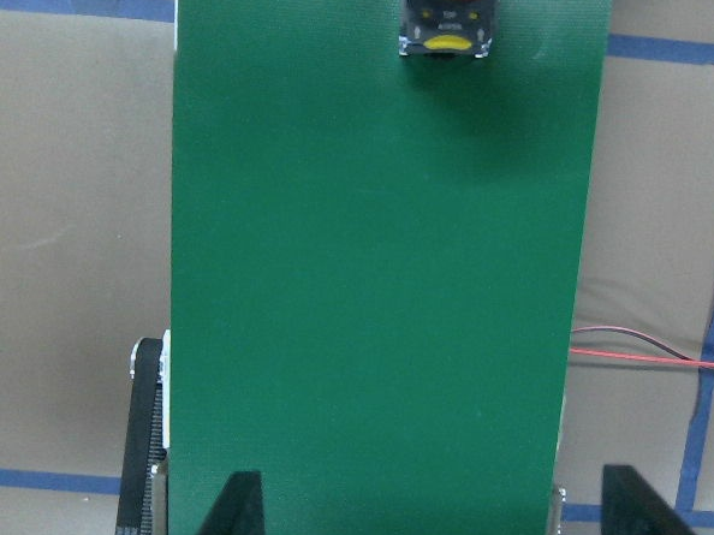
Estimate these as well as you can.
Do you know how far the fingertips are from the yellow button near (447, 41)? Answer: 13.2 centimeters
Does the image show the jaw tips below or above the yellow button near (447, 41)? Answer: below
